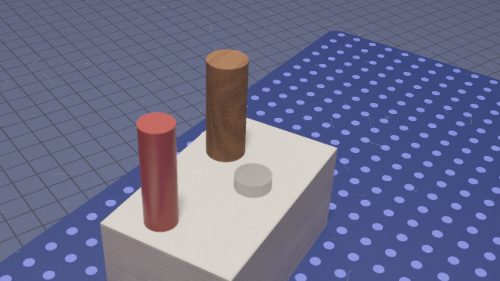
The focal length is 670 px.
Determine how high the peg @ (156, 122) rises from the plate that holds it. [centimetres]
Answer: About 4.6 centimetres.
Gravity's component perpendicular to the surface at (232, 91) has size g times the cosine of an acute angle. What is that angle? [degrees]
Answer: About 90°.
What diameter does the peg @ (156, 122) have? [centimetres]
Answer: About 1.4 centimetres.
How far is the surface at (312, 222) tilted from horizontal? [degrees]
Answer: About 90°.
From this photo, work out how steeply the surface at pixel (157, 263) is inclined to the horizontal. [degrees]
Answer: About 90°.
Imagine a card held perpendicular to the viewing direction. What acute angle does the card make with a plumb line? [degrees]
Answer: About 35°.
